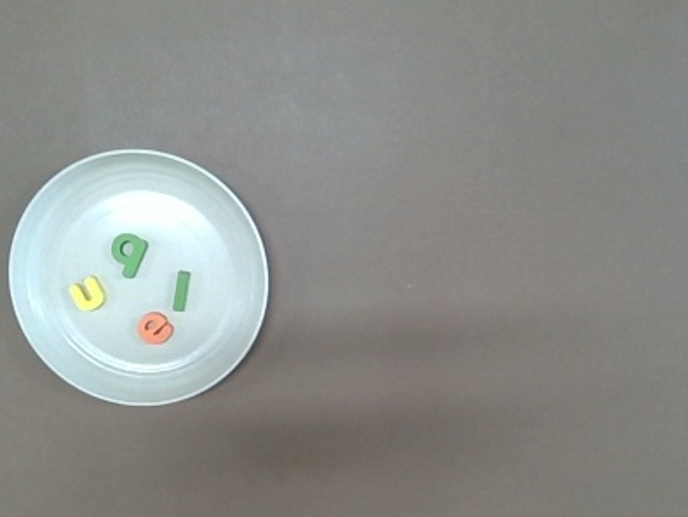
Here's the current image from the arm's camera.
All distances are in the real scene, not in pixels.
spatial distance point (x=620, y=263) to point (x=469, y=390): 6 inches.
point (x=469, y=390) camera depth: 22 inches.
point (x=655, y=13) z distance from camera: 22 inches.
camera depth of point (x=620, y=263): 22 inches.
depth reading for point (x=478, y=354): 22 inches.
